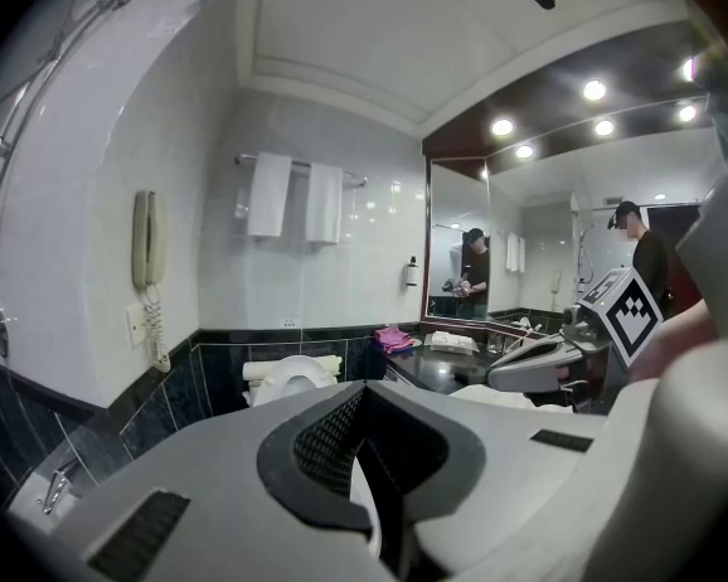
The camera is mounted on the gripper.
nearer to lens (pixel (x=534, y=328) / pixel (x=214, y=193)):
pixel (x=214, y=193)
pixel (x=495, y=253) depth value:
0.977 m
pixel (x=343, y=252) depth estimate:
0.904 m
